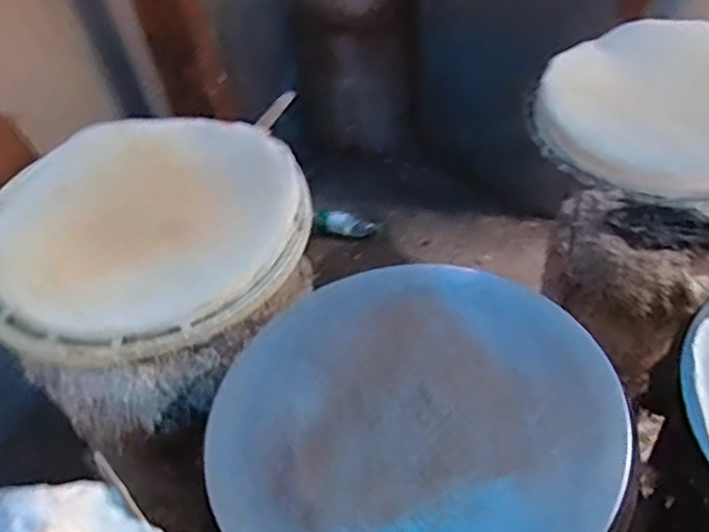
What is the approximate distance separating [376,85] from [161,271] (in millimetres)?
1487

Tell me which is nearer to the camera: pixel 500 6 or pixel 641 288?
pixel 641 288

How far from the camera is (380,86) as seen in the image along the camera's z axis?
213.6cm

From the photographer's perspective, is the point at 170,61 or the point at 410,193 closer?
the point at 170,61

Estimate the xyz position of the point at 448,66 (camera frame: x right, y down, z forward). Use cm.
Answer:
(27.9, -58.5, 199.7)

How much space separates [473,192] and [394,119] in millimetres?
351

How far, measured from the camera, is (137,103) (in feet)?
5.147

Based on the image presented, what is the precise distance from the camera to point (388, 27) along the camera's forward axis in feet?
6.746

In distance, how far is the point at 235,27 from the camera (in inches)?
86.58

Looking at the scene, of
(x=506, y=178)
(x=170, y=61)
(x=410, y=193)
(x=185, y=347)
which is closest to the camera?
(x=185, y=347)

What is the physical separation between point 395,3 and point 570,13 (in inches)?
22.26

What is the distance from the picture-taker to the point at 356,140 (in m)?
2.296

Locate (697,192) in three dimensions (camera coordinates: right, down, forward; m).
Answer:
(0.408, -0.087, 0.786)

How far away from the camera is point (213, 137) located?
94.2 centimetres

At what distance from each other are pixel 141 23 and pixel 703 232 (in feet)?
3.766

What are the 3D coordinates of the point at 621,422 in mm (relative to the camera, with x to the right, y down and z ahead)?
(228, 134, 562)

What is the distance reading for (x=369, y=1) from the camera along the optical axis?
6.582 ft

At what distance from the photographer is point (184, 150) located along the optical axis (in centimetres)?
93.6

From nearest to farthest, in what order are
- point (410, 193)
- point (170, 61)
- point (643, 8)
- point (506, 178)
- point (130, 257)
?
1. point (130, 257)
2. point (170, 61)
3. point (643, 8)
4. point (506, 178)
5. point (410, 193)

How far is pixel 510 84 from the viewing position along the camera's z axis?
1.859 meters

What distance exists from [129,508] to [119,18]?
121.5cm

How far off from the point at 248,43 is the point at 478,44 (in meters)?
0.771

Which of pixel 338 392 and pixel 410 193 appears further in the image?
pixel 410 193
